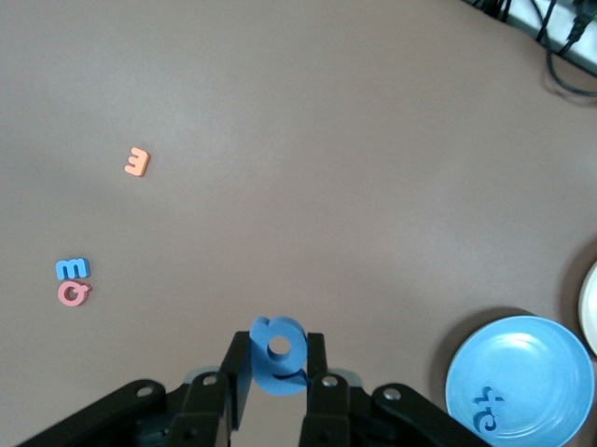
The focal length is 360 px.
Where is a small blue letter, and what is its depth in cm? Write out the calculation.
Position in the image: (71, 268)
Edge pixels: (55, 271), (88, 267)
Size in pixels = sqrt((88 - 55)^2 + (271 - 267)^2) = 33 px
Physical size ≈ 4.2 cm
Depth = focal length * physical size / size in pixels = 360 * 4.2 / 33 = 45.8 cm
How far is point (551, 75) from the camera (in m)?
0.461
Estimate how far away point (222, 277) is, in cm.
46.6
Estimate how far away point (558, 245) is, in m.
0.479
